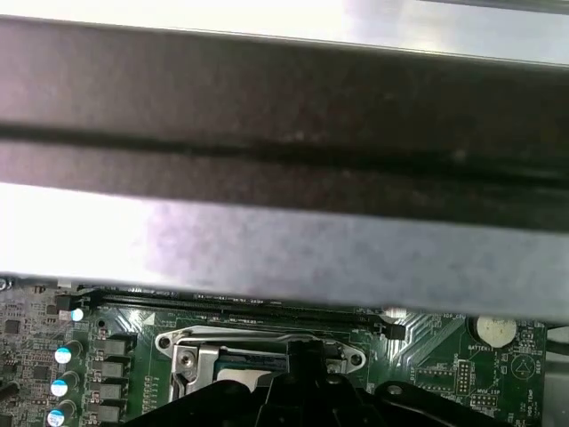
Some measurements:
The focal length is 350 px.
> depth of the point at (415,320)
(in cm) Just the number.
17.6
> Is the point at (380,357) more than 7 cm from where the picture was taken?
yes
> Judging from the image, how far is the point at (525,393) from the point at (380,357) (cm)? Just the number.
7.7
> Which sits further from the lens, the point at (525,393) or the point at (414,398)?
point at (525,393)
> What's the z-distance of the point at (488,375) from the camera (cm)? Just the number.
17.6
